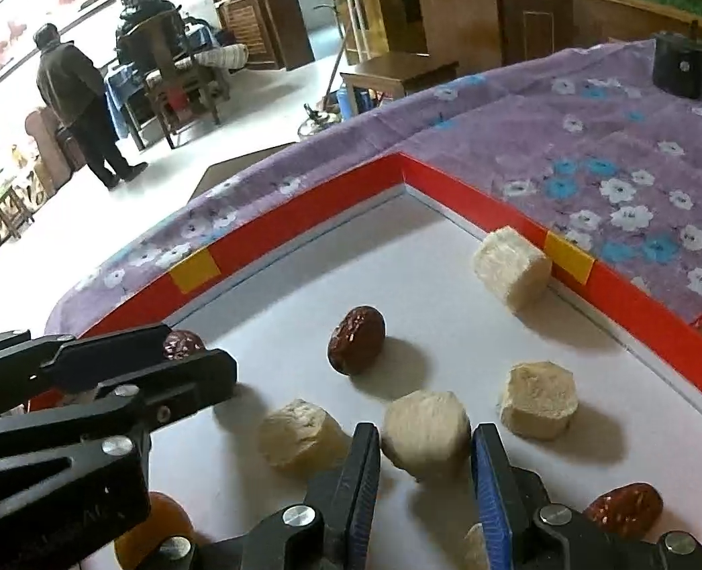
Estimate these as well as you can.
the pale hexagonal cake at (427, 441) range from camera (inches) = 4.2
the spot at pixel (574, 394) range from camera (inches) = 4.5
the spot at pixel (602, 318) range from camera (inches) = 5.6
the spot at pixel (423, 269) range from camera (inches) = 7.7
